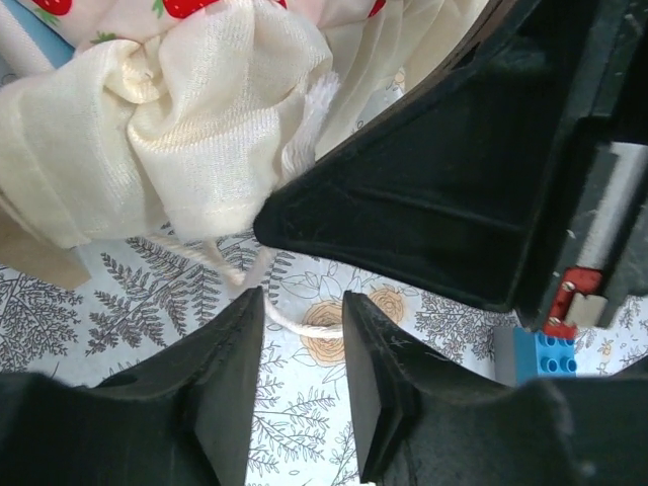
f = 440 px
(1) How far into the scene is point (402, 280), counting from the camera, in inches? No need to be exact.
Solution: 5 in
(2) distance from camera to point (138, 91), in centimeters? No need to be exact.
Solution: 12 cm
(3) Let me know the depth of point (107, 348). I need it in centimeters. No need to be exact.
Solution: 23 cm
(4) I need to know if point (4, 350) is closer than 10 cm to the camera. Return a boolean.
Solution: false
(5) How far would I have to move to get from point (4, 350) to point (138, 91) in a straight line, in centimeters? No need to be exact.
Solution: 17 cm
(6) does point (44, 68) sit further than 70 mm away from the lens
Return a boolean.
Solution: true
